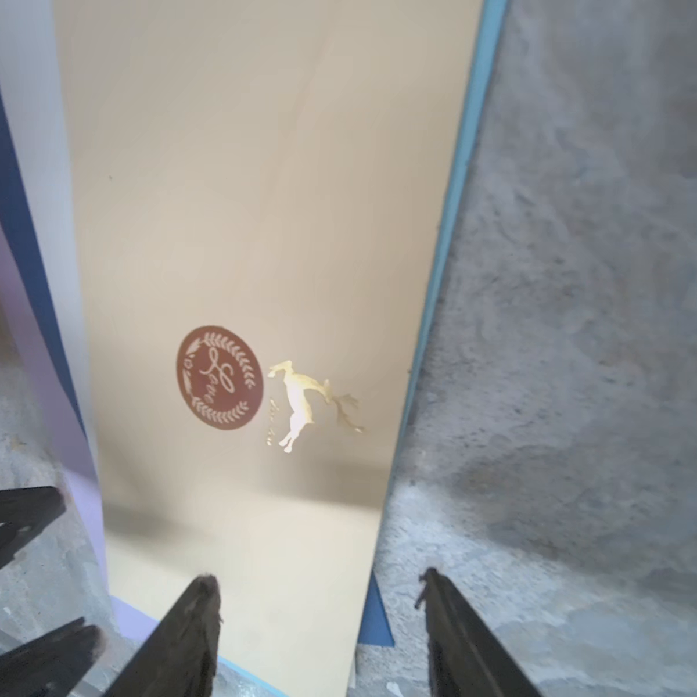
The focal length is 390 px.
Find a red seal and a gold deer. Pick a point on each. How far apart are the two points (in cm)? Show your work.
Red seal: at (219, 376), depth ≈ 13.3 cm
Gold deer: at (297, 383), depth ≈ 12.1 cm
Difference across the image ≈ 2.7 cm
Depth difference = 13.3 − 12.1 = 1.2 cm
Total distance = √(difference across the image² + depth difference²) = √(2.7² + 1.2²) = 3.0 cm
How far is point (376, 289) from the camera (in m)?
0.10
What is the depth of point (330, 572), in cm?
13.7
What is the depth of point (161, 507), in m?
0.17
